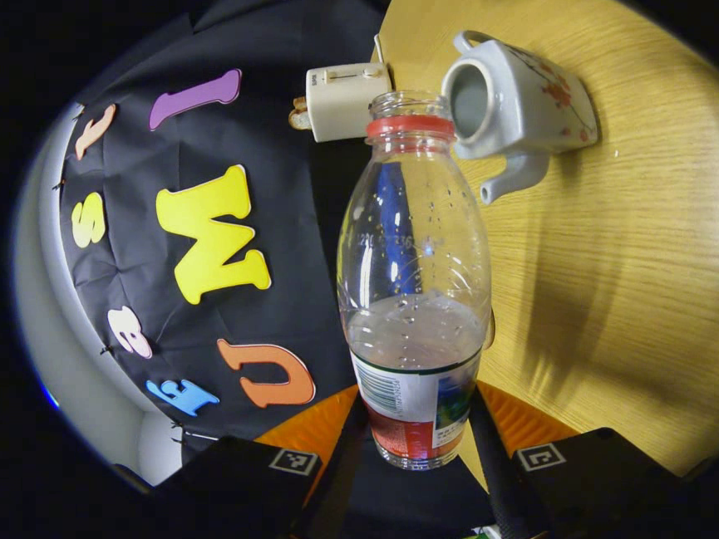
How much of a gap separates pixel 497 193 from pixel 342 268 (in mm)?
85

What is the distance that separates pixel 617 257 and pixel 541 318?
0.092 meters

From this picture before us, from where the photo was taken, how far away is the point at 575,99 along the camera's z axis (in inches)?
2.69

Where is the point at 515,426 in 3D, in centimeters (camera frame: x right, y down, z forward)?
(5.9, 7.4, 7.6)

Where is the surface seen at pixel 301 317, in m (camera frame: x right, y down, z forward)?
(-0.156, 0.140, 0.678)

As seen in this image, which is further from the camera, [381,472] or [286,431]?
[381,472]

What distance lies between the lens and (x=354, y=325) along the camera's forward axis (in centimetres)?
9.9

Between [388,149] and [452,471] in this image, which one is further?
[452,471]

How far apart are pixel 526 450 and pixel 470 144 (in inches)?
5.80

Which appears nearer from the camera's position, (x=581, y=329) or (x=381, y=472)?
(x=581, y=329)

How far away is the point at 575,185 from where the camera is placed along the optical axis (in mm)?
112

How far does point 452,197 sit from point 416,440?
0.126 metres

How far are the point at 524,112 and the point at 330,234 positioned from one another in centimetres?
58.4

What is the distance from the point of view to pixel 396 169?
8.9 centimetres

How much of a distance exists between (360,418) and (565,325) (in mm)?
152

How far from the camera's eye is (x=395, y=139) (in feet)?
0.290

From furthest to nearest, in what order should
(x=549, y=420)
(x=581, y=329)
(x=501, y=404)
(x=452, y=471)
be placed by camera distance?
1. (x=452, y=471)
2. (x=581, y=329)
3. (x=501, y=404)
4. (x=549, y=420)

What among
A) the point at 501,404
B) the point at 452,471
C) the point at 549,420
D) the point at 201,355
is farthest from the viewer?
the point at 201,355

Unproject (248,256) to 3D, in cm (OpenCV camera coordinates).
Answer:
(-29.1, -4.0, 65.3)

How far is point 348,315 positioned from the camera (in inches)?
4.02

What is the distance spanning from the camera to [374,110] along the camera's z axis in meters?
0.091

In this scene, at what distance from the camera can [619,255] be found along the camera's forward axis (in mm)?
90

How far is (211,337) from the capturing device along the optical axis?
27.67 inches
